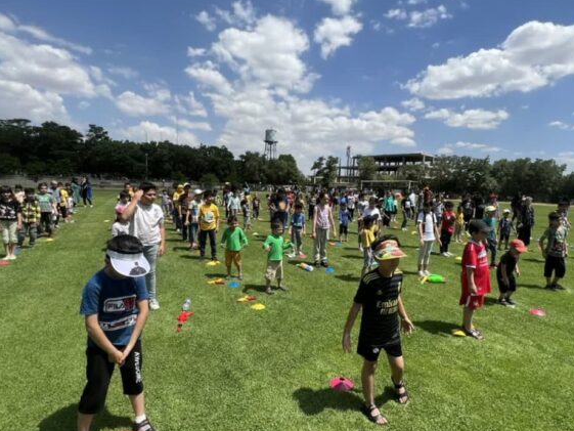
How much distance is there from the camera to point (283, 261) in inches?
468

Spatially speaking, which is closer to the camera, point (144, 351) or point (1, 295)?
point (144, 351)

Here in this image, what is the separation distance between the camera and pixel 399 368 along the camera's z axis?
4.05m

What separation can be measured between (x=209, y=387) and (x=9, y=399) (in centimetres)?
227

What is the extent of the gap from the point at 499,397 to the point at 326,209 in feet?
23.2

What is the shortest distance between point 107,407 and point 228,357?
5.53 ft

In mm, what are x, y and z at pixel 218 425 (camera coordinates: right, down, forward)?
(-740, 2313, 3956)

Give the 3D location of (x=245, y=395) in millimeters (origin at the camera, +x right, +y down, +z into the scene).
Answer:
(-511, 2268, 4490)

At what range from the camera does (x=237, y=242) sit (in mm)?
9144

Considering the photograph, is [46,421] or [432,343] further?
[432,343]

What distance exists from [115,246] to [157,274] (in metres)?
7.30

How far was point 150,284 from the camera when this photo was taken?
23.3 ft

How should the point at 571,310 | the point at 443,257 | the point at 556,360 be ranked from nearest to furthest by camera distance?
the point at 556,360, the point at 571,310, the point at 443,257

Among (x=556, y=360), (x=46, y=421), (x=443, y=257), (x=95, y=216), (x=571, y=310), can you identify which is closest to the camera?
(x=46, y=421)

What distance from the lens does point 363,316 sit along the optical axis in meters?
3.89

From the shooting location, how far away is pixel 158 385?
471cm

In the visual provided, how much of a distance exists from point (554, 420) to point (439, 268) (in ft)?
24.8

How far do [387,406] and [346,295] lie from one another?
167 inches

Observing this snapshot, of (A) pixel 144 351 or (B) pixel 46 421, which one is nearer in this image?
(B) pixel 46 421

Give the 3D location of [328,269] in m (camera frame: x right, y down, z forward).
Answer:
(1.30, 1.66, 10.67)

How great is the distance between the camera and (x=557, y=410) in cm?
410

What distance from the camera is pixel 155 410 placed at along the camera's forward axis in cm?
421

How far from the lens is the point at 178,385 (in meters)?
4.71
